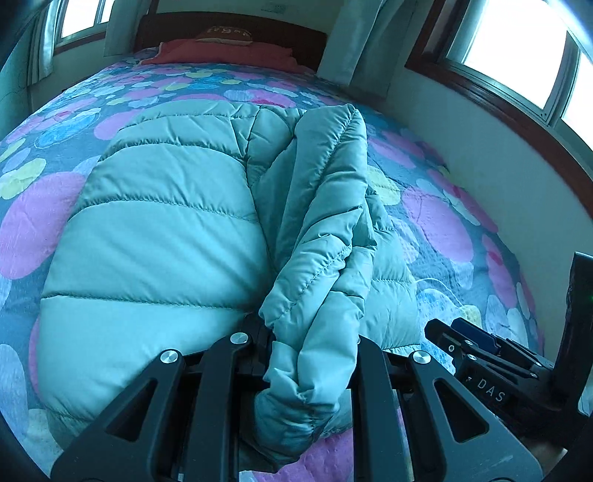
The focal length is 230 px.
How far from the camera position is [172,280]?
0.312ft

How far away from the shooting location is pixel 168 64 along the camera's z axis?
78.8 centimetres

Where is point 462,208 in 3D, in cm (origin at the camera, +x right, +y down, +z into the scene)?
(37.5, -7.1, 41.7)

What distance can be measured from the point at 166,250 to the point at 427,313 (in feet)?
0.801

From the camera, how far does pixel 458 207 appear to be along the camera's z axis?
41.1 cm

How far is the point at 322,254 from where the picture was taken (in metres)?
0.092

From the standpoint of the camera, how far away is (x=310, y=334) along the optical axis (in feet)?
0.244

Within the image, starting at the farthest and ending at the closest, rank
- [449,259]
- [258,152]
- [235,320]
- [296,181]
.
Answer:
1. [449,259]
2. [258,152]
3. [296,181]
4. [235,320]

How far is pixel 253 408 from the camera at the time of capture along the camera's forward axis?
6.3cm

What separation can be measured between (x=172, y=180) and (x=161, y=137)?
52 mm

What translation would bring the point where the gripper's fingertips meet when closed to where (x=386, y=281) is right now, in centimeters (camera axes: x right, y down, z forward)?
(6.1, -0.6, 1.5)

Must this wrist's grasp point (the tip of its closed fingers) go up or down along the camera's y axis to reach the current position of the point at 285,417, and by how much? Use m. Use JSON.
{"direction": "down", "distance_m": 0.023}

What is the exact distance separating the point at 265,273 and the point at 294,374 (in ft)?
0.214

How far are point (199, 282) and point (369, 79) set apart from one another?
1054 mm

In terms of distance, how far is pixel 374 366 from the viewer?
0.208 feet

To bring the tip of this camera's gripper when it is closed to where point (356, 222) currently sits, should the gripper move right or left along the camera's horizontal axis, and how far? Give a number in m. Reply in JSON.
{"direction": "right", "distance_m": 0.028}

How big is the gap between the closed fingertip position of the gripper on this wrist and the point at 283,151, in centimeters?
9.6

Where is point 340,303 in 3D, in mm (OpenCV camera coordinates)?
(16, 23, 82)

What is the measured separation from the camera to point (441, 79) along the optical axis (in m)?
0.558

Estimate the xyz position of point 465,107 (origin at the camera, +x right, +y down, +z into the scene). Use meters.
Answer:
(0.558, -0.437, 0.505)

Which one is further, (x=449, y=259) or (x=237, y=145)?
(x=449, y=259)

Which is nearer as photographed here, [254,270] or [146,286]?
[146,286]

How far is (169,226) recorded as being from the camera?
0.107 metres

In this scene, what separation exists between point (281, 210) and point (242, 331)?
2.93 inches

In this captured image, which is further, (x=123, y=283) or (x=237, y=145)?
(x=237, y=145)

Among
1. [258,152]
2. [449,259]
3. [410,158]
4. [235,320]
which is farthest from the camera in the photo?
[410,158]

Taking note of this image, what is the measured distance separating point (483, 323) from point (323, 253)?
0.979ft
